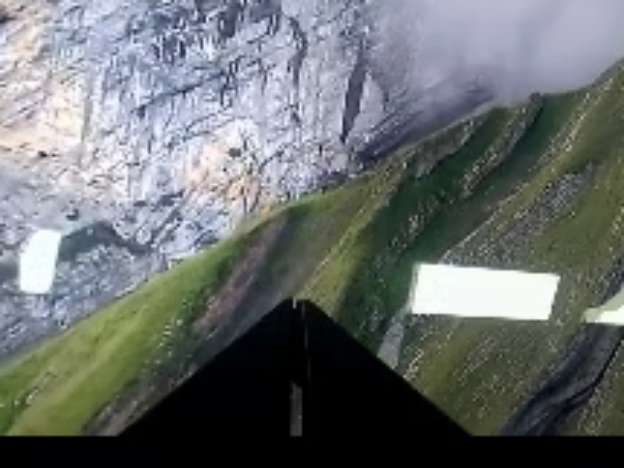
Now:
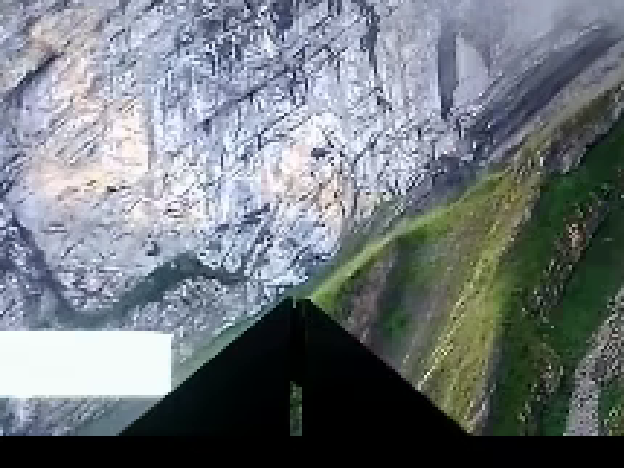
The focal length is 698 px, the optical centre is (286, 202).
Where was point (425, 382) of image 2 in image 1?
hidden
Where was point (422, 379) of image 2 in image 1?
hidden
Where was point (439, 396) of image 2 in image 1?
hidden
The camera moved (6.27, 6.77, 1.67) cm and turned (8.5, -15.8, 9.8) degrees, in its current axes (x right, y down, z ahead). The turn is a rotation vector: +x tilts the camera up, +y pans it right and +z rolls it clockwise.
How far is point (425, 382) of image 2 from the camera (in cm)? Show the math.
Match in image 1: hidden, so can't triangulate
Depth by eye ~ 40.6 cm
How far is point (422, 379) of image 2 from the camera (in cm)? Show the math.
Match in image 1: hidden, so can't triangulate
Depth by eye ~ 40.6 cm
